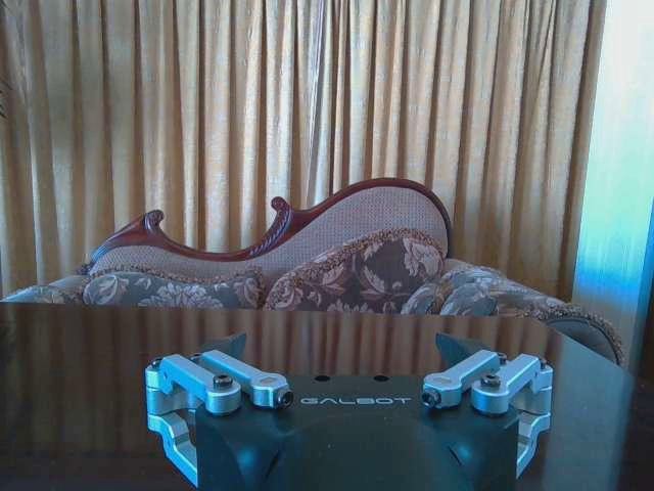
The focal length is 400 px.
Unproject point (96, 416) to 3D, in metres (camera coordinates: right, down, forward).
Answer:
(-0.198, 0.147, 0.347)

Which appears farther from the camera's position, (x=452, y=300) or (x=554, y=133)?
(x=554, y=133)

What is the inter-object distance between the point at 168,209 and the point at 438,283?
159.8 cm

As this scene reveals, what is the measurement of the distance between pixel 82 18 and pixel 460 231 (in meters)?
2.440

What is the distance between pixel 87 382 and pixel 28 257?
240.5 centimetres

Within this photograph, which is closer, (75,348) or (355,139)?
(75,348)

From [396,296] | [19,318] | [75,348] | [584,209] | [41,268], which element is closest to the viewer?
[75,348]

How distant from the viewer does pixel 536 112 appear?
2362mm

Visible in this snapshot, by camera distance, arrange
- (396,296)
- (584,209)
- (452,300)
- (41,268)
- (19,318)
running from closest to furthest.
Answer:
(19,318), (452,300), (396,296), (584,209), (41,268)

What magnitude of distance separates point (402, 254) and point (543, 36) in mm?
1749

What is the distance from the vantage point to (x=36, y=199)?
7.365 feet

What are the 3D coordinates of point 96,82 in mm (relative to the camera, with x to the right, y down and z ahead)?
(-1256, -924, 2198)

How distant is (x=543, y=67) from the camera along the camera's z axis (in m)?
2.327

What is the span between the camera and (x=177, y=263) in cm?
174.9

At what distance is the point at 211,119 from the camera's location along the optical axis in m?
2.249

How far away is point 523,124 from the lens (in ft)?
7.759

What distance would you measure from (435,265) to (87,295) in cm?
135.8

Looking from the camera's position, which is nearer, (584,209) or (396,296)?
(396,296)

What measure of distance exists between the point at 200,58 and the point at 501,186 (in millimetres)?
1891

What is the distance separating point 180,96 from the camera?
88.00 inches

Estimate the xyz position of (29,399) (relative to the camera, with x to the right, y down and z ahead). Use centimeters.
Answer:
(-27.3, 14.0, 36.8)

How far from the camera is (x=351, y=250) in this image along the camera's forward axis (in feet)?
5.222

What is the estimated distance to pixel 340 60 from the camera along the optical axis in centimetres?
225.8
